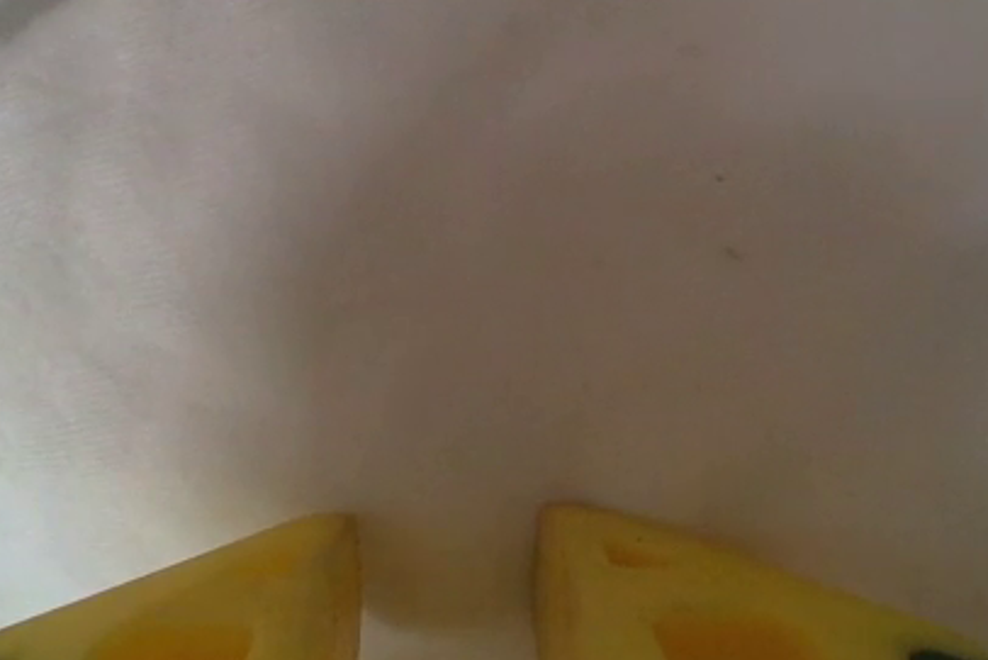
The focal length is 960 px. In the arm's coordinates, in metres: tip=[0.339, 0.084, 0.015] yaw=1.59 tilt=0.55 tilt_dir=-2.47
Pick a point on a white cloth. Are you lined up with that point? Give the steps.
White cloth: pixel (675, 118)
Spot straight below the gripper: (463, 546)
Error right in the image ≈ 0.021 m
Error up in the image ≈ 0.042 m
Image right, in the arm's axes = (cos(yaw), sin(yaw)) = (cos(1.59), sin(1.59)) = (-0.019, 1.000)
Image up, in the arm's axes = (-sin(yaw), cos(yaw)) = (-1.000, -0.019)
Move = error right · image right + error up · image up = 0.021 · (-0.019, 1.000) + 0.042 · (-1.000, -0.019) = (-0.042, 0.020) m
Goal = tip + move = (0.339, 0.084) + (-0.042, 0.020) = (0.297, 0.104) m
Distance to move = √((-0.042)² + 0.020²) = 0.047 m
Lined up (within 0.02 m)? 0.047 ≥ 0.02, so no
